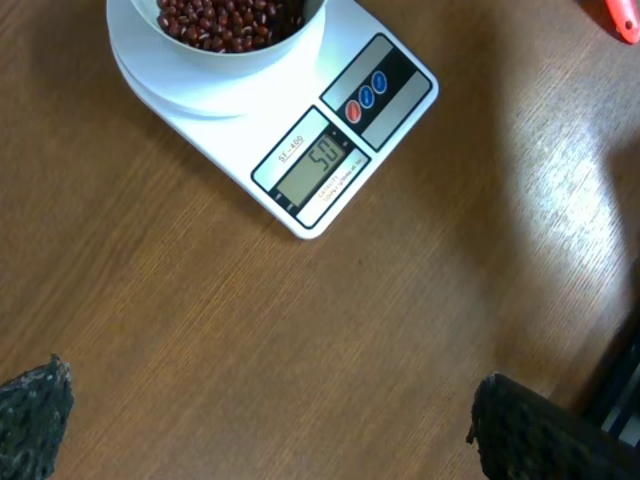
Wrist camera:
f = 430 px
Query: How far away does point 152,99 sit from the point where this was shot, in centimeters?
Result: 27.8 cm
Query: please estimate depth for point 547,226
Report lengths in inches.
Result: 13.3 in
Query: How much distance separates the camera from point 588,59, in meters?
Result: 0.361 m
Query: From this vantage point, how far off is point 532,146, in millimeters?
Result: 344 mm
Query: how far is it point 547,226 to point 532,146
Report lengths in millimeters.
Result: 62 mm
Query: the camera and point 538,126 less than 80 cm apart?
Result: yep
